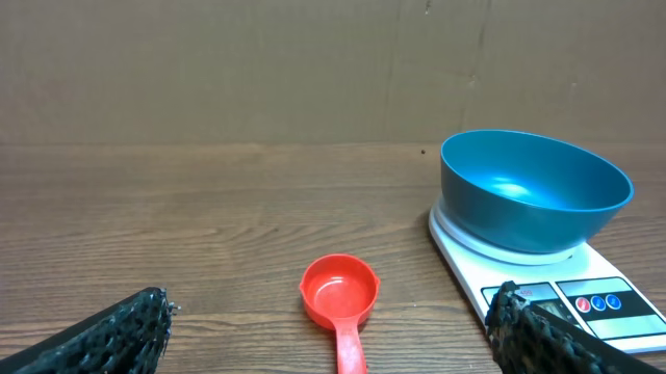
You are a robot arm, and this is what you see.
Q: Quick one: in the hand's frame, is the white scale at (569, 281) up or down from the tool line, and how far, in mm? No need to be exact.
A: The gripper should go 139mm down.
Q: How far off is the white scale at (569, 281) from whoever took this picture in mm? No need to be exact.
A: I'd estimate 306mm.
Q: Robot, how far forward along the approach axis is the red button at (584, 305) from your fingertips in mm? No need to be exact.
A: The red button at (584, 305): 142mm.
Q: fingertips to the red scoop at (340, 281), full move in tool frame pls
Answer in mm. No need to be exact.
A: It's 7mm right, 143mm down and 173mm forward in the gripper's frame.
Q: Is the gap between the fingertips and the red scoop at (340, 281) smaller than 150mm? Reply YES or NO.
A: NO
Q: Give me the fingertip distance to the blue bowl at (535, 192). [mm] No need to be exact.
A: I'd put it at 380mm.
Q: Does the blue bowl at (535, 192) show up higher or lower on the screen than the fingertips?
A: The blue bowl at (535, 192) is higher in the picture.
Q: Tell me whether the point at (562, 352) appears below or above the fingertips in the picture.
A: In the picture, the point at (562, 352) is below the fingertips.
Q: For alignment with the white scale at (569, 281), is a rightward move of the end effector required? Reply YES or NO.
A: YES
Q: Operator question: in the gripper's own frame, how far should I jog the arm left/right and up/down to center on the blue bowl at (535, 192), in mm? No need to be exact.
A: You'd move 235mm right and 105mm down.
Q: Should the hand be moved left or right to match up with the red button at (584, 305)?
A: Pretty sure it's right.
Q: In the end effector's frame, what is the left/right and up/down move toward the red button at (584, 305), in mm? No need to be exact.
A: It's 214mm right and 144mm down.
